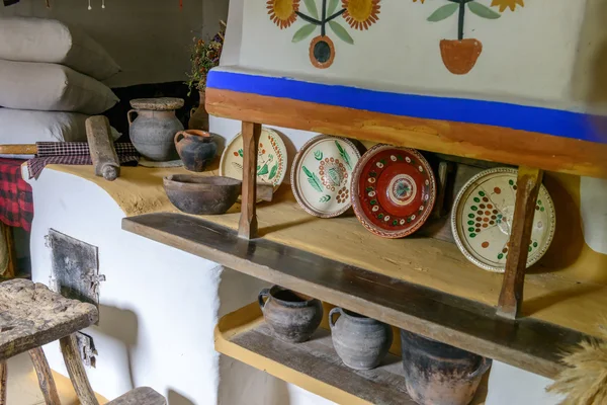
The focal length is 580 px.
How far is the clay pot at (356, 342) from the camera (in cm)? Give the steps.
Endpoints: (331, 338), (392, 338)
Physical size: about 16.1 cm
Size in the image = 392 - 331 = 61 px
Distance = focal length * physical size / size in the image = 580 * 16.1 / 61 = 153.1 cm
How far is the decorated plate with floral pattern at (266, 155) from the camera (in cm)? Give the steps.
Endpoints: (220, 159), (287, 159)
Physical size: about 22.7 cm
Size in the image = 287 - 220 = 67 px
Distance = focal length * physical size / size in the image = 580 * 22.7 / 67 = 196.5 cm
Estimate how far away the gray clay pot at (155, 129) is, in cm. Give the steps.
Endpoints: (155, 97), (155, 161)
Physical size: about 23.9 cm
Size in the image = 161 - 97 = 64 px
Distance = focal length * physical size / size in the image = 580 * 23.9 / 64 = 216.6 cm
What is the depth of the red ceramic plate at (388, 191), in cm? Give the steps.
Endpoints: (392, 145), (392, 238)
Physical size: about 26.0 cm
Size in the image = 238 - 145 = 93 px
Distance = focal length * physical size / size in the image = 580 * 26.0 / 93 = 162.2 cm
